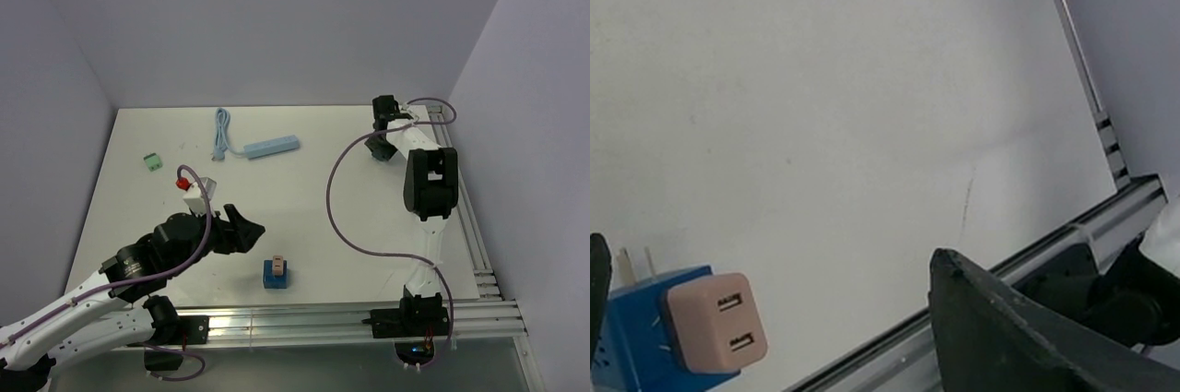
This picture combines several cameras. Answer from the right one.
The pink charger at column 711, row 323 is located 14 cm from the end effector's fingertips.
